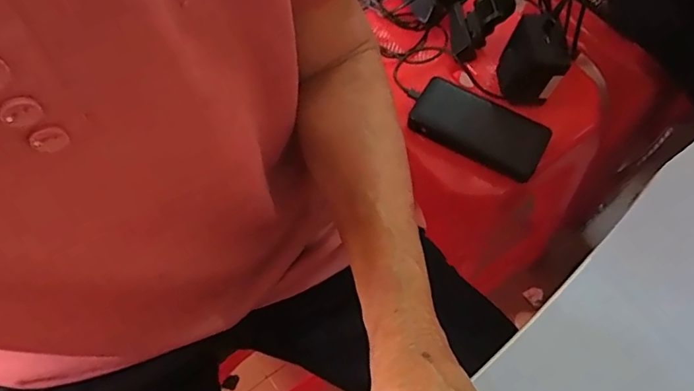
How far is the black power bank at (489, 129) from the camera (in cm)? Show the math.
Edges: (416, 98), (541, 158)
True size ~ 16.1 cm
Size in pixels = sqrt((541 - 416)**2 + (158 - 98)**2) = 139 px
Focal length ~ 530 px
Distance from the camera = focal length * true size / size in pixels = 530 * 16.1 / 139 = 61.4 cm
